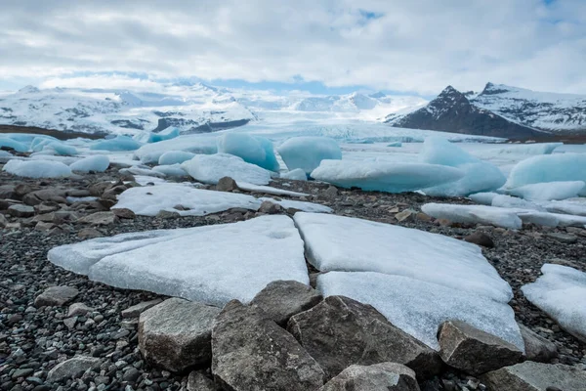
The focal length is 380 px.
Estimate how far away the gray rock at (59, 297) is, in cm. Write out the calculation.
Edges: (36, 297), (78, 294)
True size ≈ 22.8 cm
Size in the image = √((78 - 36)² + (297 - 294)²) = 42 px
Depth = focal length × true size / size in the image = 380 × 22.8 / 42 = 206.3 cm
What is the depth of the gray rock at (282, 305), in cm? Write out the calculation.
Edges: (250, 304), (322, 297)
True size ≈ 34.3 cm
Size in the image = √((322 - 250)² + (304 - 297)²) = 72 px
Depth = focal length × true size / size in the image = 380 × 34.3 / 72 = 181.0 cm
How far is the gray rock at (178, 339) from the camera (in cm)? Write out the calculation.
Edges: (137, 334), (211, 334)
True size ≈ 29.6 cm
Size in the image = 211 - 137 = 74 px
Depth = focal length × true size / size in the image = 380 × 29.6 / 74 = 152.0 cm
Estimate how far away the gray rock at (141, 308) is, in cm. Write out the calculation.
Edges: (121, 316), (162, 300)
True size ≈ 22.5 cm
Size in the image = √((162 - 121)² + (316 - 300)²) = 44 px
Depth = focal length × true size / size in the image = 380 × 22.5 / 44 = 194.3 cm
